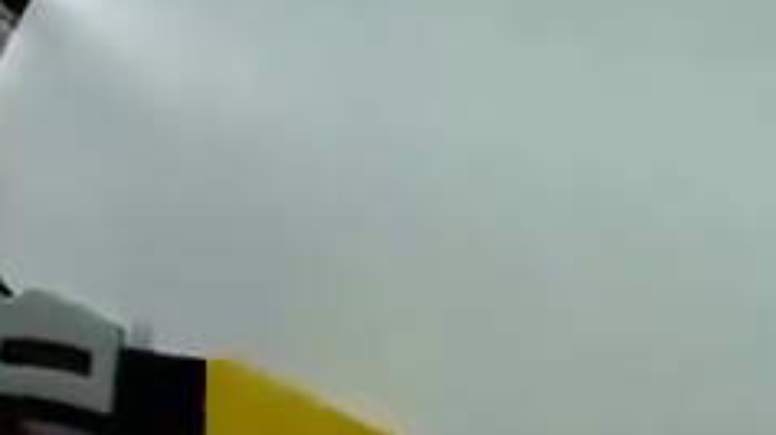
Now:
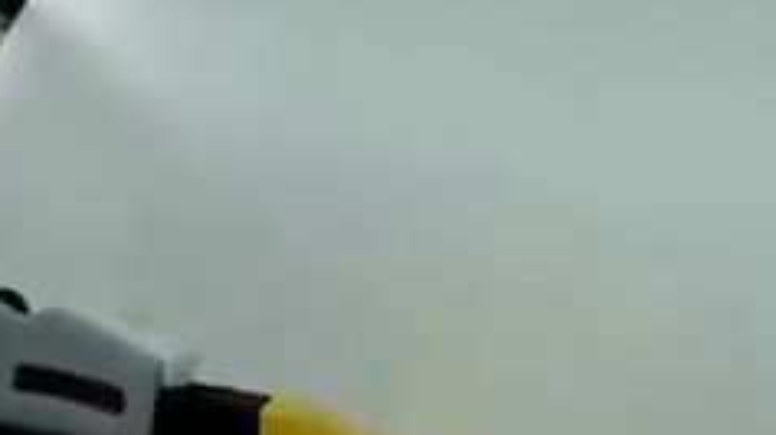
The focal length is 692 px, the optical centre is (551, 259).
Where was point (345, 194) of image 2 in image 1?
[329, 170]
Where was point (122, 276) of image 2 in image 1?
[123, 256]
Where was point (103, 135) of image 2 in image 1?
[106, 122]
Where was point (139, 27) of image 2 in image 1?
[140, 17]
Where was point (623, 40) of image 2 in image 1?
[592, 15]
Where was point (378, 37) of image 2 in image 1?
[363, 19]
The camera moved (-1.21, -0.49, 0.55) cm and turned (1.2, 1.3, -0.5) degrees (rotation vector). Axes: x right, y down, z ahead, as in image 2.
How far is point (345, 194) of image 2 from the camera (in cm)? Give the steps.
Same point in image 1: (329, 170)
Lens distortion: too large to triangulate
Estimated depth ~ 20.9 cm
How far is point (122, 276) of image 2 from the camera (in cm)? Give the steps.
Same point in image 1: (123, 256)
Lens distortion: too large to triangulate
Estimated depth ~ 25.4 cm
